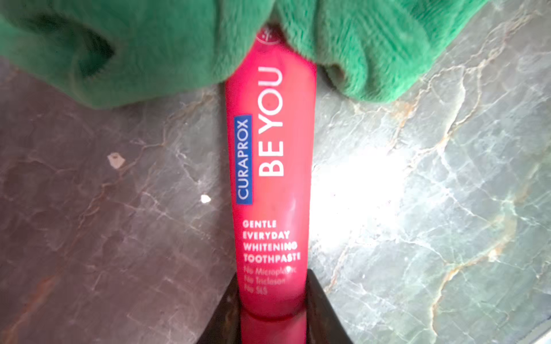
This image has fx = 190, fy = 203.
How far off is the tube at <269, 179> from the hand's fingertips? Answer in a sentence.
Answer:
Measured at the fingertips, my distance to the tube at <269, 179> is 53 mm.
